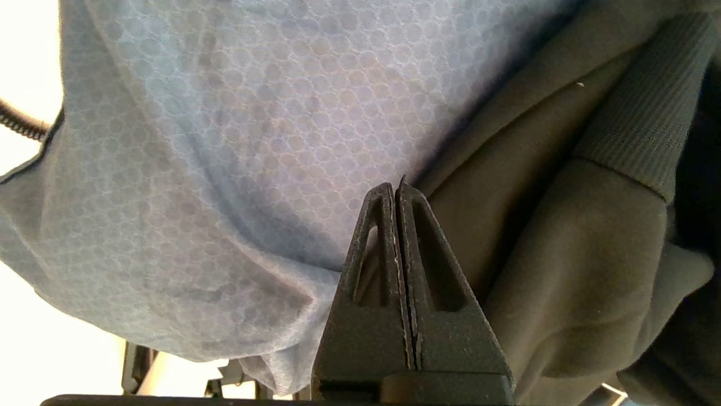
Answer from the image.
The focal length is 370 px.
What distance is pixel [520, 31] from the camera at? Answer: I'd say 6.9 inches.
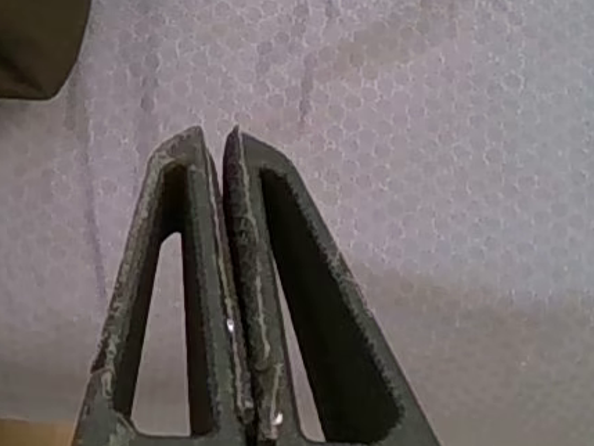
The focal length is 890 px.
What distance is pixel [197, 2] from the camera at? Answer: I'd say 13.3 inches.
